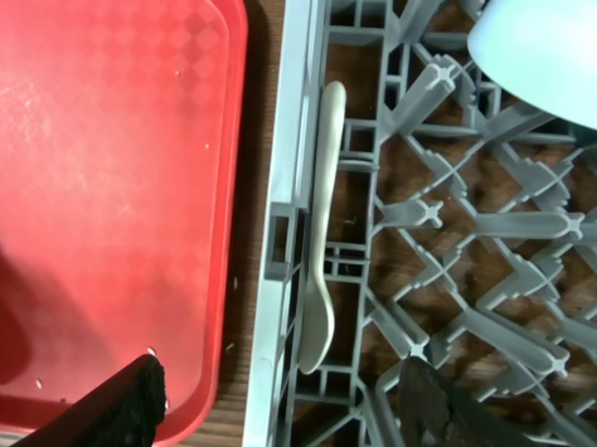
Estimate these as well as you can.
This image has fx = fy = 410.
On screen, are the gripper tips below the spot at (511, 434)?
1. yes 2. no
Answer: 2
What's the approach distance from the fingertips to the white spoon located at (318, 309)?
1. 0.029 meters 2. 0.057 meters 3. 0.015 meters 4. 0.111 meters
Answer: 4
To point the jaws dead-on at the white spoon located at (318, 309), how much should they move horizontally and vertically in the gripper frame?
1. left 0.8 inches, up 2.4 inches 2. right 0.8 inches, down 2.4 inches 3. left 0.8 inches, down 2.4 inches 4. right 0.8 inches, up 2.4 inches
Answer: 2
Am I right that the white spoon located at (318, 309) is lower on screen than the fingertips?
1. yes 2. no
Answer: 2
